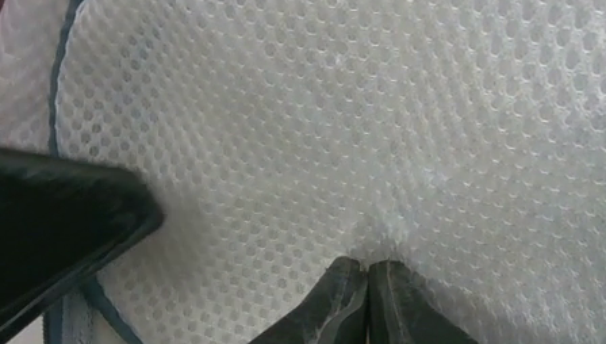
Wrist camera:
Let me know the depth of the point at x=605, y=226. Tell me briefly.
Somewhere near 11.7cm.

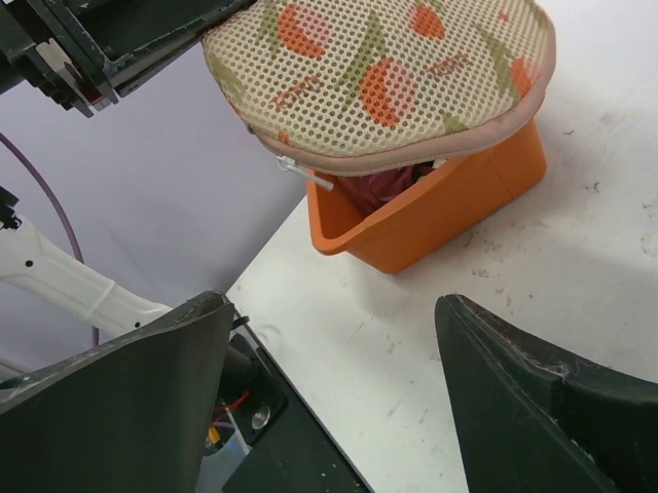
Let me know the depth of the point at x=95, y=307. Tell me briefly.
Somewhere near 46.8cm.

